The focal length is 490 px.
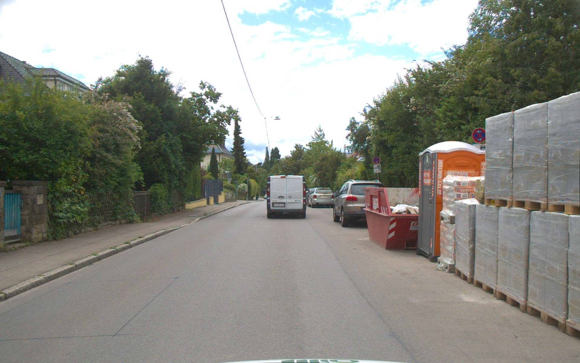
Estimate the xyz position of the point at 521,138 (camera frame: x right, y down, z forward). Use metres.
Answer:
(2.94, -0.49, 6.33)

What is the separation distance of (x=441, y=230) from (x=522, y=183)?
16.9 ft

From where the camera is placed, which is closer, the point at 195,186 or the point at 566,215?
the point at 566,215

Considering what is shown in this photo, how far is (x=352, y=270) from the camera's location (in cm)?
871

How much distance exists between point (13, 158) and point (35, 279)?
15.3ft

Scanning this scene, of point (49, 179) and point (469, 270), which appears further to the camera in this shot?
point (49, 179)

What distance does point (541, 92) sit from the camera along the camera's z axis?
13171 mm

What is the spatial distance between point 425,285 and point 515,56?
27.1 feet

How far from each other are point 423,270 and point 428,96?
37.8 feet

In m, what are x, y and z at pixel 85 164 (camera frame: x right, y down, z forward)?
(-6.01, -0.38, 13.97)

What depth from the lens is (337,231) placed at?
52.3ft

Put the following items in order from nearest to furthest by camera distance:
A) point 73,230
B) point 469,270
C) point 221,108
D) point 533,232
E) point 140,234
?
point 533,232, point 469,270, point 73,230, point 140,234, point 221,108

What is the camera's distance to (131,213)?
18.4 metres

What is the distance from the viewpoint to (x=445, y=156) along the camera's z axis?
982 centimetres

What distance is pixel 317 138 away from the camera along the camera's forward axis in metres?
75.8

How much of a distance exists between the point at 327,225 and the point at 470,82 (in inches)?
289

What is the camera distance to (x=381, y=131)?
25230mm

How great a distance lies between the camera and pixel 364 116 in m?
32.4

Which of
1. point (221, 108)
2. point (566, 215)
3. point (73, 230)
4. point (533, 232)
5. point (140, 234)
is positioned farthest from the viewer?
point (221, 108)

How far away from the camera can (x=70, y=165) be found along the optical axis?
12695 mm

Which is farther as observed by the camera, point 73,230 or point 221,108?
point 221,108

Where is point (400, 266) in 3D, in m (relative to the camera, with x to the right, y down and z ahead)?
(2.00, 1.58, 9.28)

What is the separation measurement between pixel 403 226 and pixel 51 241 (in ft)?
27.9
